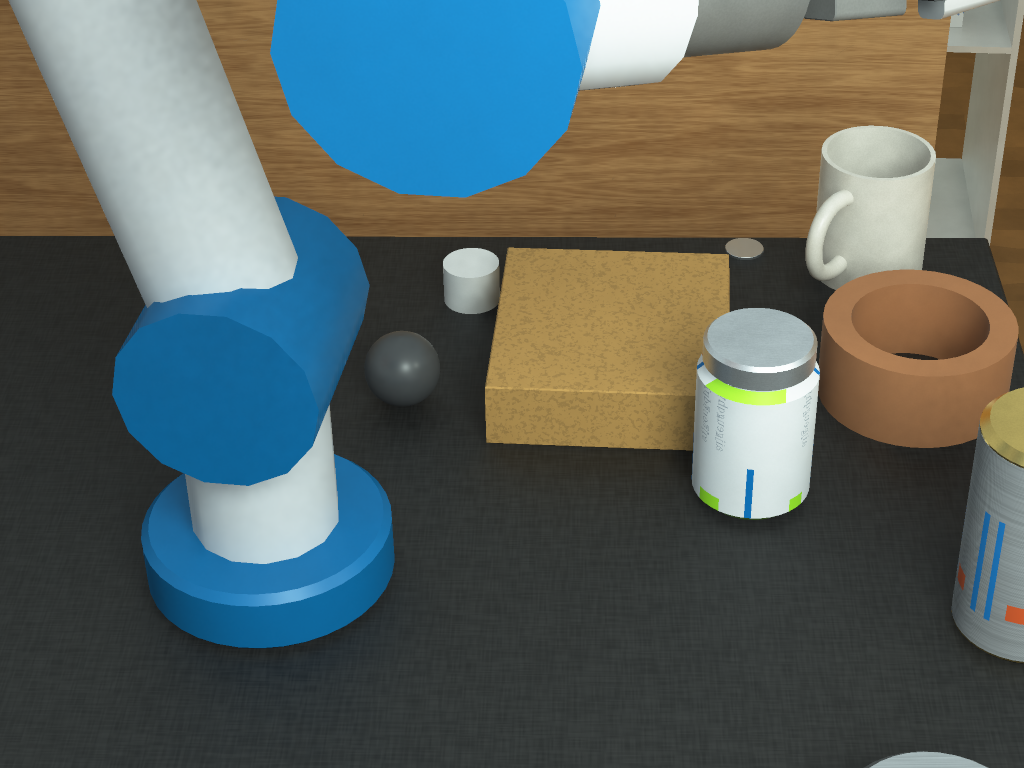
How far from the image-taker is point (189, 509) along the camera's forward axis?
0.985 m

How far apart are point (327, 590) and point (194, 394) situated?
0.414 ft

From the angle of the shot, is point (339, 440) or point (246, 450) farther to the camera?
point (339, 440)

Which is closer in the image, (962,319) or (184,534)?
(184,534)

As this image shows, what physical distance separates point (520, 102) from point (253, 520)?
1.295ft

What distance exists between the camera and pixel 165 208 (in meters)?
0.839

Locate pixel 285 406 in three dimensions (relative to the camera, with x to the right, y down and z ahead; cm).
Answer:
(-10.1, 1.0, 87.1)

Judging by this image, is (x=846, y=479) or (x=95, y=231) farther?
(x=95, y=231)

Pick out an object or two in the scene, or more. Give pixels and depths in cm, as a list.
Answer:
- box (601, 347): 109.0 cm
- ball (402, 368): 108.4 cm

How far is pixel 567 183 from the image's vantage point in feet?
5.008

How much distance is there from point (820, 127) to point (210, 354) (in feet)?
2.466

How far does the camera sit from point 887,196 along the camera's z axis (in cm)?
115.5

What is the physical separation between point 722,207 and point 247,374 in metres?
0.739

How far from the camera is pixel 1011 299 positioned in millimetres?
2653

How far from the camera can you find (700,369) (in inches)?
39.32

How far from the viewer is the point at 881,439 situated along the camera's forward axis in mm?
1078

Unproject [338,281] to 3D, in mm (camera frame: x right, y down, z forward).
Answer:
(-81, -48, 914)

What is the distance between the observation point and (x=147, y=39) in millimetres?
804
